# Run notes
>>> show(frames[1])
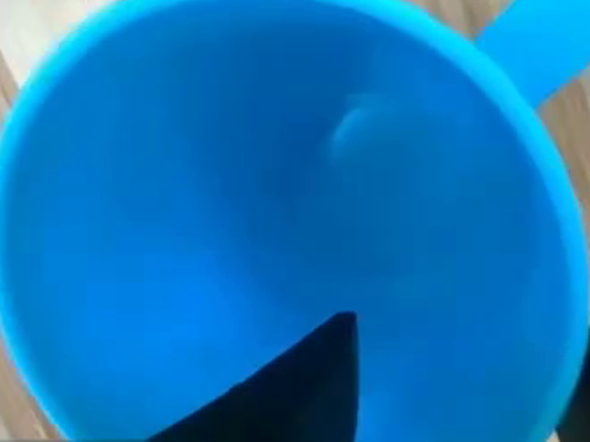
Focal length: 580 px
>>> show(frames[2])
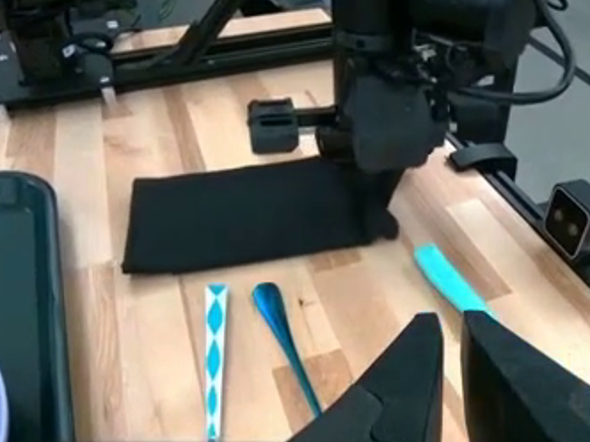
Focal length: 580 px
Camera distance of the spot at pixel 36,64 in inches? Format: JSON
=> {"answer_in": 26.7}
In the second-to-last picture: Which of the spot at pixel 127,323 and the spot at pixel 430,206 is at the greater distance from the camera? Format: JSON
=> {"answer": "spot at pixel 430,206"}
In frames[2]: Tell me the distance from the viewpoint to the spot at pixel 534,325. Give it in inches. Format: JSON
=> {"answer_in": 14.6}
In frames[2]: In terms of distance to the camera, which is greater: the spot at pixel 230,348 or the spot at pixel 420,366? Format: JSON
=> {"answer": "spot at pixel 230,348"}
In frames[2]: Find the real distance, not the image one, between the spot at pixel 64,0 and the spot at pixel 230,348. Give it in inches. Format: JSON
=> {"answer_in": 17.0}
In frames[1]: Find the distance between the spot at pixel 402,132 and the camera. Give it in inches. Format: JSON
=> {"answer_in": 5.8}
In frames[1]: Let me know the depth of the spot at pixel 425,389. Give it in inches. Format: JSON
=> {"answer_in": 4.4}
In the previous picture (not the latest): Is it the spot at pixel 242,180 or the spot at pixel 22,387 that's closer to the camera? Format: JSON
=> {"answer": "spot at pixel 242,180"}
